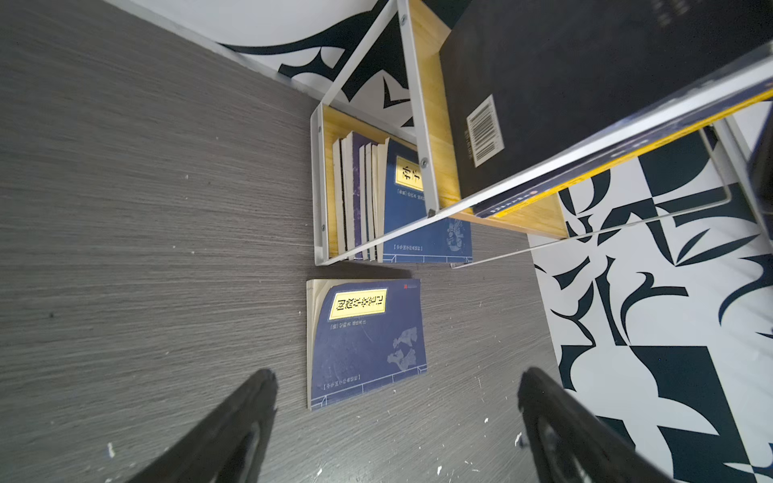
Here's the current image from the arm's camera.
The yellow label at pixel x=363, y=302 is located 26 cm from the end effector's fingertips.
